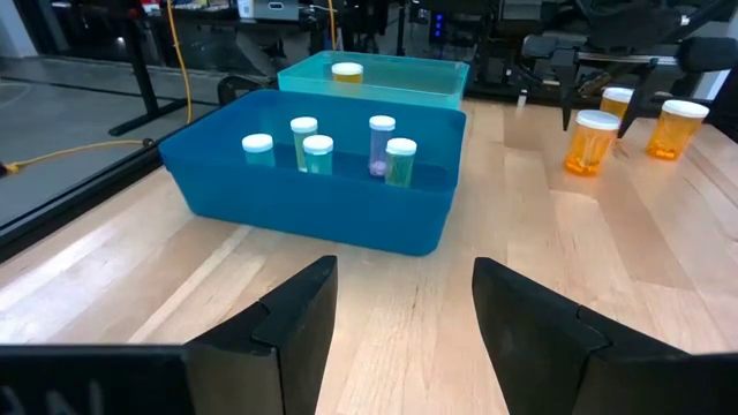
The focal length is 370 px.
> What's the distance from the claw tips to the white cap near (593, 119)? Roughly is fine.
41 centimeters from the fingertips.
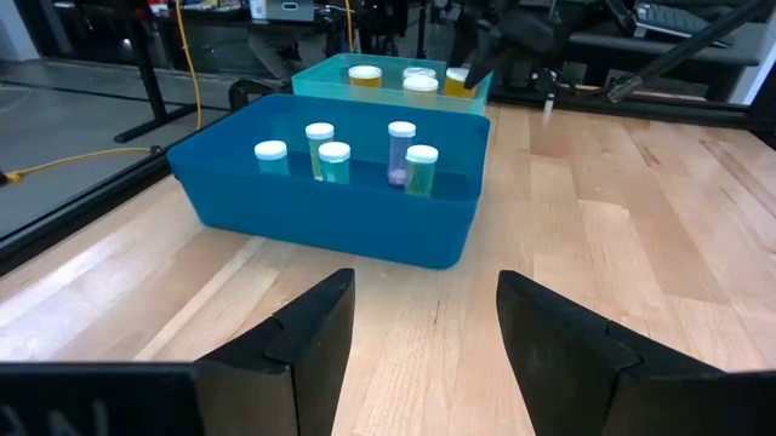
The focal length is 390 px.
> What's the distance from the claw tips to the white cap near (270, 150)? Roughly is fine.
27 centimeters from the fingertips.
